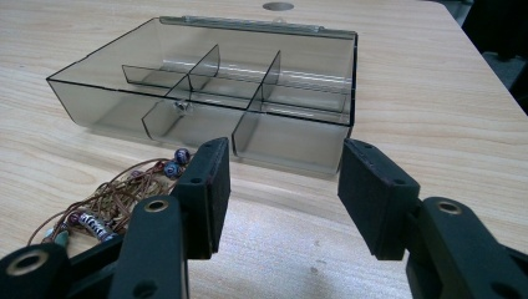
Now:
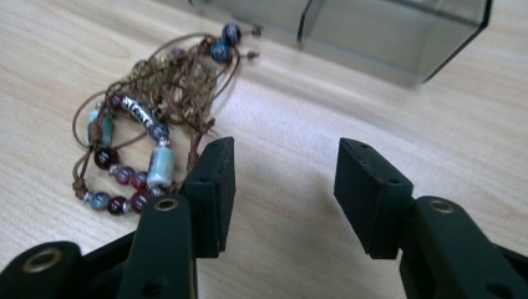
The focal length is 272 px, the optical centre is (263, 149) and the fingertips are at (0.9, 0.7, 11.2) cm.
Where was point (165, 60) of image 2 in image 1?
[125, 181]
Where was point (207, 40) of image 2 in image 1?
[161, 162]
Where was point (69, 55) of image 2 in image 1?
[40, 187]
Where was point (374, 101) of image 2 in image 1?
[303, 193]
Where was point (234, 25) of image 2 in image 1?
[184, 149]
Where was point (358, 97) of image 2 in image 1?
[290, 192]
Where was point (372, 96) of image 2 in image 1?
[302, 190]
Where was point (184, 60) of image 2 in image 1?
[141, 179]
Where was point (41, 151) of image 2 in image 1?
out of view
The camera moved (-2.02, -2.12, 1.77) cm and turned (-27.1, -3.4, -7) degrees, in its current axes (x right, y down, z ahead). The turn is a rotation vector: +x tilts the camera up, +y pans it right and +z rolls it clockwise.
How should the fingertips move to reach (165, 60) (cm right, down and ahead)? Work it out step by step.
Match in image 1: (125, 181)
Lens distortion: small
Corrected for the turn = (125, 181) rotated by (27.1, 3.4, 7) degrees = (141, 32)
Shift in y = 32 - 60 = -28 px
Pixels from centre = 32 - 149 = -117 px
Depth = (focal length * move down - pixels from centre * move ahead) / shift = (272 * (-2.12) - (-117) * 1.77) / (-28) = (-576.64 - (-207.09)) / (-28) = -369.55 / (-28) = 13.2 cm
Right of the camera = (x - centre x) * depth / focal length = (165 - 263) * 13.2 / 272 = -4.8 cm
Down from the camera = (y - centre y) * depth / focal length = (60 - 149) * 13.2 / 272 = -4.3 cm
Offset = (right, down, depth) - fingertips = (-4.8, -4.3, 13.2) - (0.9, 0.7, 11.2) = (-5.7, -5.0, 2.0) cm
Between the fingers? no
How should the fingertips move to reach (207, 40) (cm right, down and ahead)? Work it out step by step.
Match in image 1: (161, 162)
Lens distortion: small
Corrected for the turn = (161, 162) rotated by (27.1, 3.4, 7) degrees = (177, 14)
Shift in x = 177 - 207 = -30 px
Pixels from centre = 177 - 263 = -86 px
Depth = (focal length * move right - pixels from centre * move ahead) / shift = (272 * (-2.02) - (-86) * 1.77) / (-30) = (-549.44 - (-152.22)) / (-30) = -397.22 / (-30) = 13.2 cm
Right of the camera = (x - centre x) * depth / focal length = (207 - 263) * 13.2 / 272 = -2.7 cm
Down from the camera = (y - centre y) * depth / focal length = (40 - 149) * 13.2 / 272 = -5.3 cm
Offset = (right, down, depth) - fingertips = (-2.7, -5.3, 13.2) - (0.9, 0.7, 11.2) = (-3.6, -6.0, 2.0) cm
Between the fingers? no
